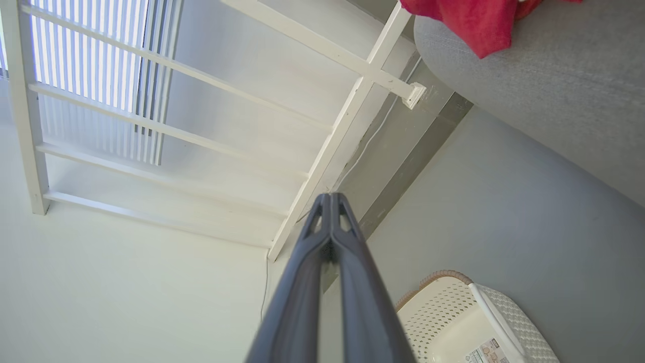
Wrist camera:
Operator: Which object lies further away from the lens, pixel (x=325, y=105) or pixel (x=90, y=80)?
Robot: Pixel (x=325, y=105)
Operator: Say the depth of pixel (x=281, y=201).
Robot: Around 124.2 centimeters
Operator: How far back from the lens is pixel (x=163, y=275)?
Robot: Around 93.5 centimeters
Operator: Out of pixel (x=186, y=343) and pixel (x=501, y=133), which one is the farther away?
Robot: Pixel (x=186, y=343)
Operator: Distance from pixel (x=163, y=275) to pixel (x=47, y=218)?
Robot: Around 44.4 centimeters
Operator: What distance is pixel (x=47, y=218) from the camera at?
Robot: Around 82.4 centimeters
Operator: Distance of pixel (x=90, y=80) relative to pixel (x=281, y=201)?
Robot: Around 82.8 centimeters
